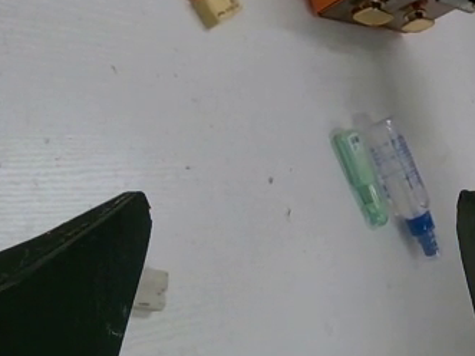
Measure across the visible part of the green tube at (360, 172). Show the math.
Real size ≈ 8.6 cm
Opposite edges: (342, 131), (384, 224)
Size in pixels = √((384 − 342)² + (224 − 131)²) = 102 px
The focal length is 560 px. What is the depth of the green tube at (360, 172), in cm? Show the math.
Distance from the camera = focal length × real size ÷ size in pixels = 560 × 8.6 ÷ 102 = 47.2 cm
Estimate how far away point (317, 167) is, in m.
0.446
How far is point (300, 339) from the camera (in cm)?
37.4
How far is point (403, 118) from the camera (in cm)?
57.2
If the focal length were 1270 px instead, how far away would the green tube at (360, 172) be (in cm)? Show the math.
Distance from the camera = focal length × real size ÷ size in pixels = 1270 × 8.6 ÷ 102 = 107.1 cm
